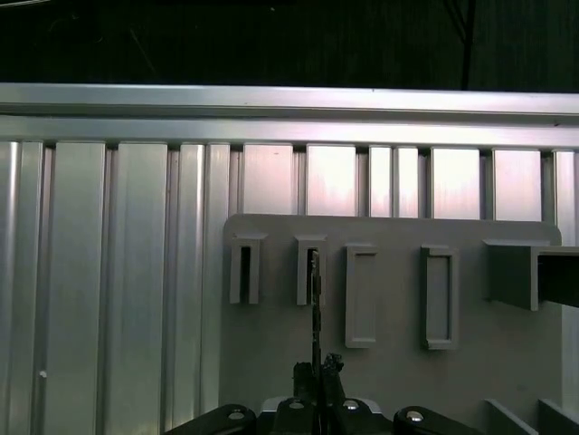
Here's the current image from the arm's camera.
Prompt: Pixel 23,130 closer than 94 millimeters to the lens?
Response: no

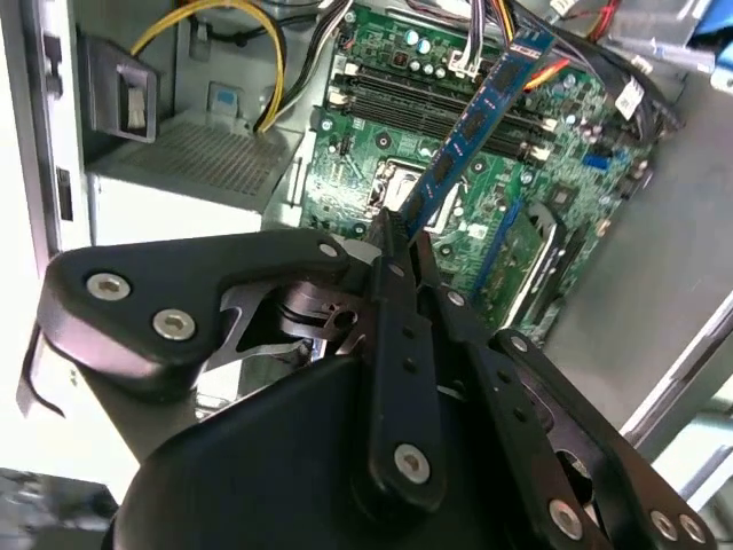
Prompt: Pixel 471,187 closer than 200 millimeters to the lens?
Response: no

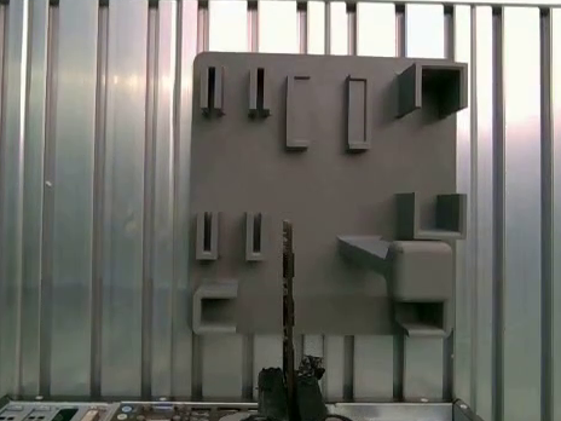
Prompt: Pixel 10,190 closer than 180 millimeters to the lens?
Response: no

